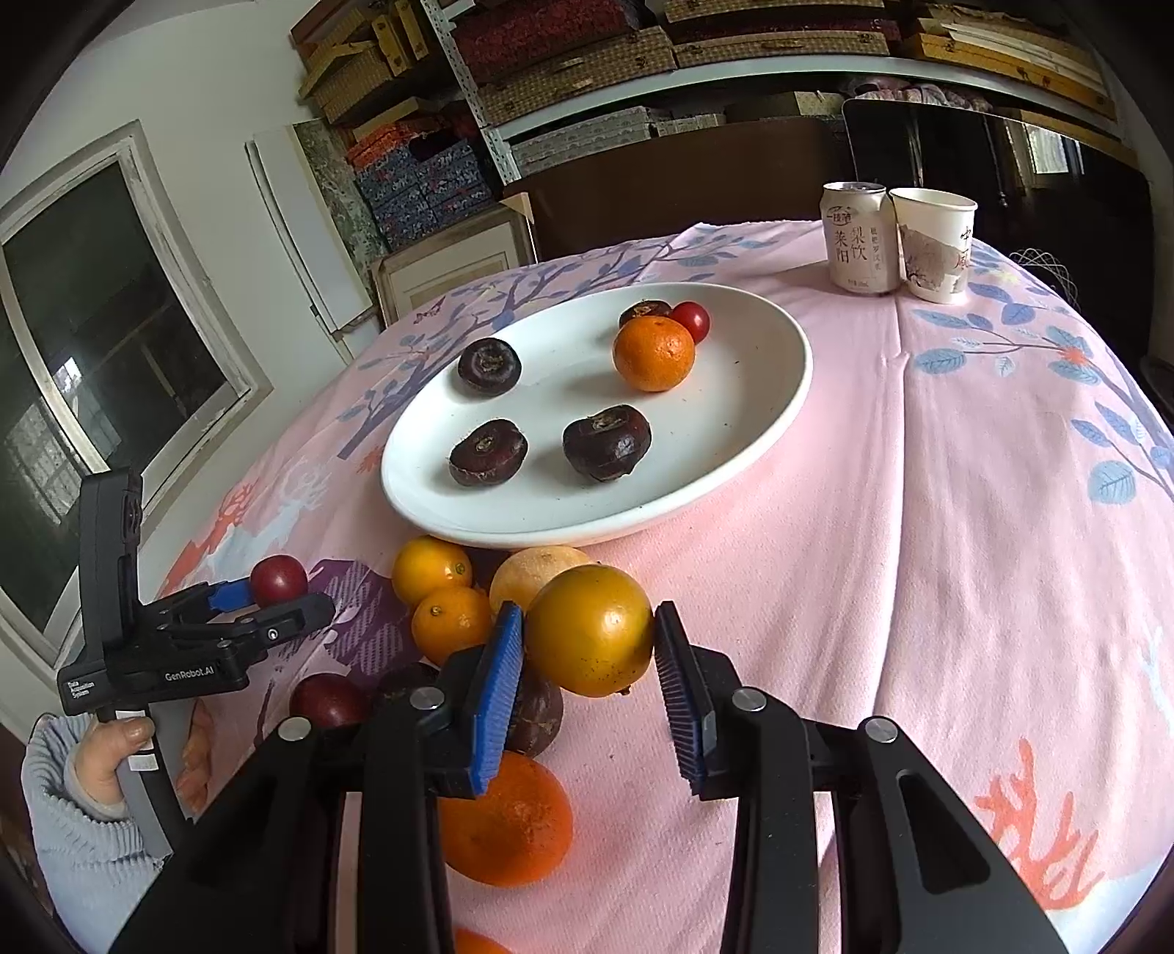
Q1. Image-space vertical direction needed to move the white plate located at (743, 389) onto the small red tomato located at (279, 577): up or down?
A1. down

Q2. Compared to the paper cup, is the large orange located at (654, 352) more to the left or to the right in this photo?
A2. left

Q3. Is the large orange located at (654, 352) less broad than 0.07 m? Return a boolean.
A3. true

